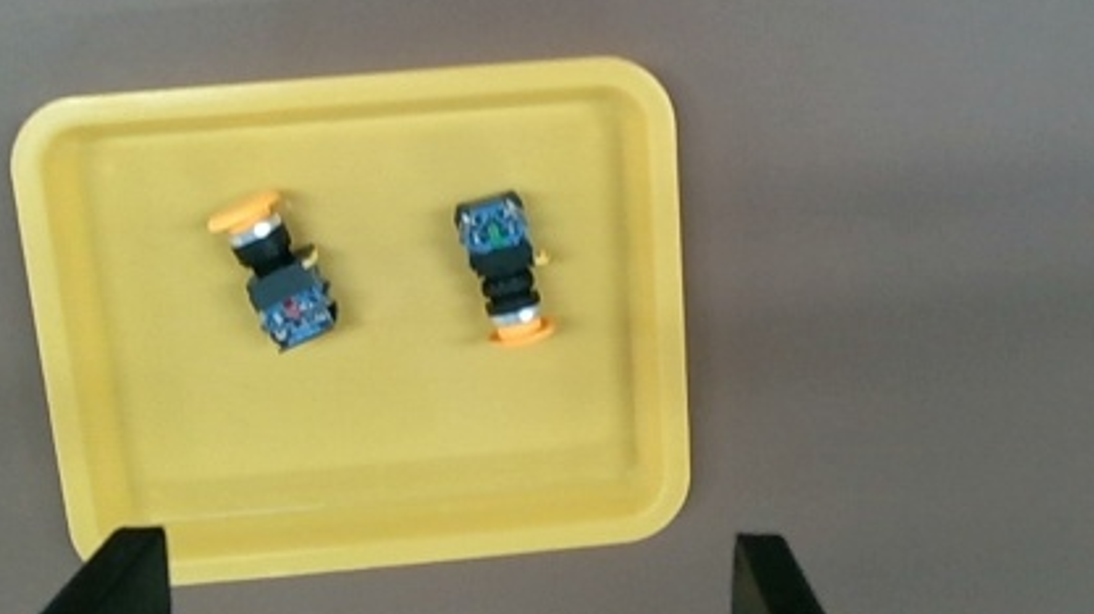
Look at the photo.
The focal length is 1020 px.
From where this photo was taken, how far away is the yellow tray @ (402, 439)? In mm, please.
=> Estimated at 567 mm.
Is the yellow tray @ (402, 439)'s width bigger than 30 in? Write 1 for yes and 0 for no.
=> 0
